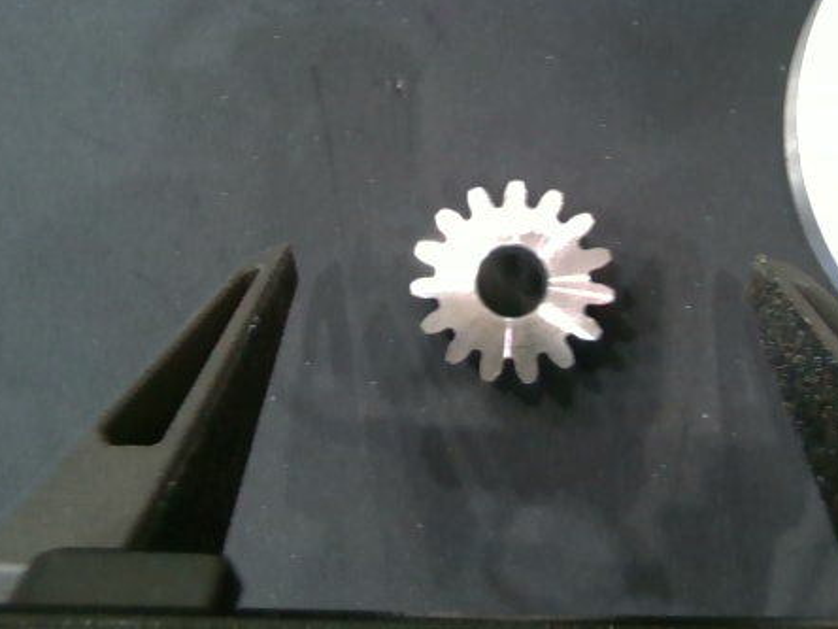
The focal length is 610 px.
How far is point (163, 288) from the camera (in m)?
0.157
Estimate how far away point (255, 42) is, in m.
0.156
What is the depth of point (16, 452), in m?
0.158
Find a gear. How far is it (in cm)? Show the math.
Location: (514, 238)
Endpoints: (504, 196), (521, 380)
Span in the image = √((521 − 504)² + (380 − 196)²) = 185 px
Actual span ≈ 3.9 cm
Depth = focal length × actual span / span in the image = 610 × 3.9 / 185 = 12.9 cm
